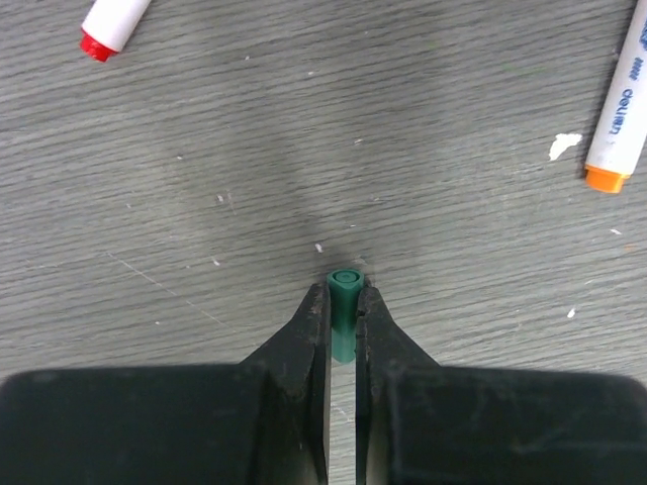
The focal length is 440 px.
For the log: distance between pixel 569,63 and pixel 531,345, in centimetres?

9.8

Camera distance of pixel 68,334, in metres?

0.160

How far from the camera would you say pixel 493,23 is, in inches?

4.6

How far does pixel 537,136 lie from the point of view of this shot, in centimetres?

12.8

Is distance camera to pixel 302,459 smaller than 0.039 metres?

Nope

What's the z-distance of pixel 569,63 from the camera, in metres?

0.120

